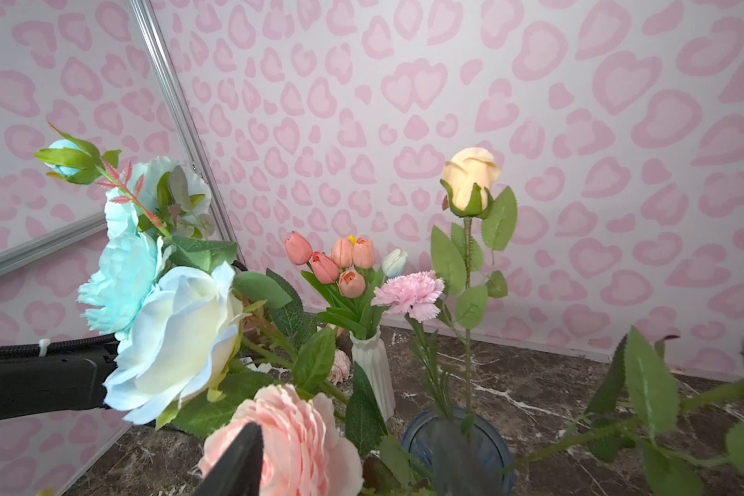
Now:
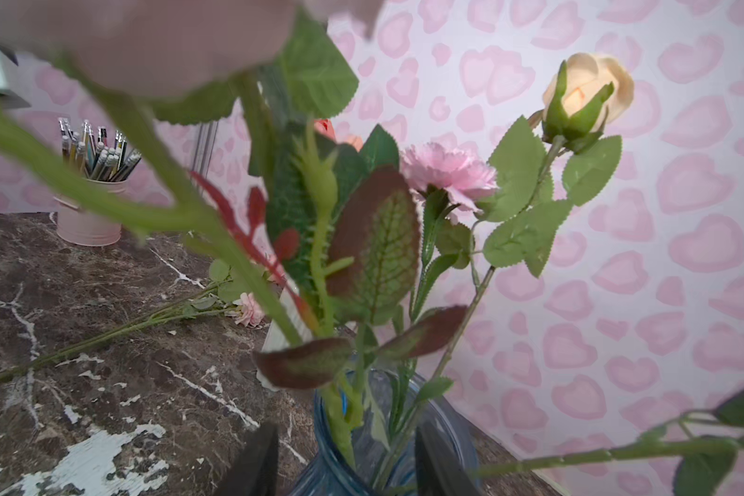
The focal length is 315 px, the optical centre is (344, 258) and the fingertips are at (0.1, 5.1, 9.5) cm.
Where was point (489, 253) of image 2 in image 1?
[463, 320]
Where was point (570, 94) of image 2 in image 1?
[456, 194]
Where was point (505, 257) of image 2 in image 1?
[470, 321]
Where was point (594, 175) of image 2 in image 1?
[504, 223]
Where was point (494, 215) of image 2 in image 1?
[452, 289]
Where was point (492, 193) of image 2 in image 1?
[443, 287]
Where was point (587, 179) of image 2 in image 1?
[501, 228]
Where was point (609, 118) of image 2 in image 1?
[493, 186]
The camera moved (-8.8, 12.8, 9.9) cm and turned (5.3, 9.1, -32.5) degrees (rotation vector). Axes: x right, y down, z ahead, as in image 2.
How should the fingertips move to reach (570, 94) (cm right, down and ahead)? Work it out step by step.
Same point in image 1: (456, 194)
Lens distortion: small
Corrected for the turn = (456, 194) rotated by (-5.3, -9.1, 32.5) degrees = (412, 277)
Parallax in y = 277 - 94 = 183 px
Pixels from centre = 277 - 258 = 19 px
Depth = (focal length * move down - pixels from centre * move ahead) / parallax = (315 * 12.8 - 19 * 9.9) / 183 = (4032 - 188.1) / 183 = 3843.9 / 183 = 21.0 cm
Right of the camera ≈ 15.1 cm
Down from the camera ≈ -10.2 cm
From the fingertips = (right, down, depth) - fingertips = (15.1, -10.2, 21.0) - (0.1, 5.1, 9.5) = (15.0, -15.3, 11.5) cm
Between the fingers? no
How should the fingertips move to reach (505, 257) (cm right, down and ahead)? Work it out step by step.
Same point in image 1: (470, 321)
Lens distortion: small
Corrected for the turn = (470, 321) rotated by (-5.3, -9.1, 32.5) degrees = (360, 392)
Parallax in x = 360 - 505 = -145 px
Pixels from centre = 360 - 344 = 16 px
Depth = (focal length * move right - pixels from centre * move ahead) / parallax = (315 * (-8.8) - 16 * 9.9) / (-145) = (-2772 - 158.4) / (-145) = -2930.4 / (-145) = 20.2 cm
Right of the camera = (x - centre x) * depth / focal length = (505 - 344) * 20.2 / 315 = 10.3 cm
Down from the camera = (y - centre y) * depth / focal length = (257 - 258) * 20.2 / 315 = -0.1 cm
From the fingertips = (right, down, depth) - fingertips = (10.3, -0.1, 20.2) - (0.1, 5.1, 9.5) = (10.2, -5.2, 10.7) cm
Between the fingers? no
